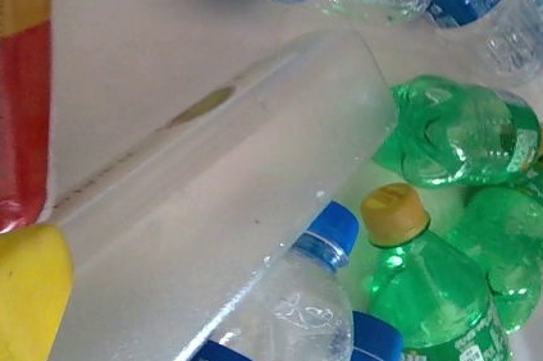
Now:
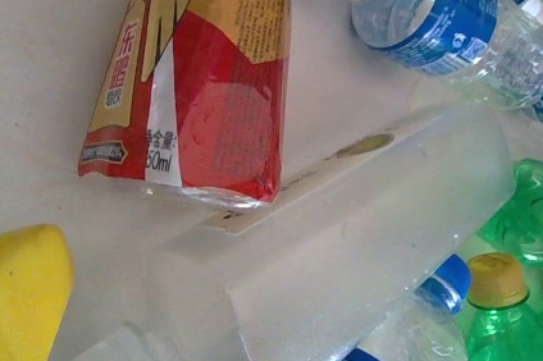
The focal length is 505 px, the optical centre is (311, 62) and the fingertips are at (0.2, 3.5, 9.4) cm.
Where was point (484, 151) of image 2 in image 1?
[351, 85]
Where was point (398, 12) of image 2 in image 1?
out of view
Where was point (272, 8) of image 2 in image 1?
out of view
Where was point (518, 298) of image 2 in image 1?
[419, 229]
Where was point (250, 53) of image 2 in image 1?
out of view
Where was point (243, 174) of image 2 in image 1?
out of view
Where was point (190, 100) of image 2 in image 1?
out of view
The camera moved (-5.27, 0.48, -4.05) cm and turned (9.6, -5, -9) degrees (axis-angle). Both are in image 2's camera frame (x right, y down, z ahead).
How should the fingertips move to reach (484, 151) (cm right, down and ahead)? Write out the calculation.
In image 1: (351, 85)
Lens distortion: small
Without the rotation = (351, 85) rotated by (-9.6, 5, 9) degrees = (386, 181)
Parallax in x = 386 - 484 = -98 px
Pixels from centre = 386 - 311 = 75 px
Depth = (focal length * move right - pixels from centre * move ahead) / parallax = (505 * (-5.27) - 75 * (-4.05)) / (-98) = (-2661.35 - (-303.75)) / (-98) = -2357.6 / (-98) = 24.1 cm
Right of the camera = (x - centre x) * depth / focal length = (484 - 311) * 24.1 / 505 = 8.3 cm
Down from the camera = (y - centre y) * depth / focal length = (151 - 62) * 24.1 / 505 = 4.2 cm
From the fingertips = (right, down, depth) - fingertips = (8.3, 4.2, 24.1) - (0.2, 3.5, 9.4) = (8.1, 0.7, 14.7) cm
Would closing now pinch that exact spot? no
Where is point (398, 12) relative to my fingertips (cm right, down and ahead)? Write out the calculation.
In image 1: out of view, so can't triangulate
Depth ≈ 23.9 cm
Right of the camera = (x - centre x) * depth / focal length = (398 - 311) * 23.9 / 505 = 4.1 cm
Down from the camera = (y - centre y) * depth / focal length = (12 - 62) * 23.9 / 505 = -2.4 cm
From the fingertips = (right, down, depth) - fingertips = (4.1, -2.4, 23.9) - (0.2, 3.5, 9.4) = (3.9, -5.9, 14.5) cm
Would closing now pinch that exact spot? no
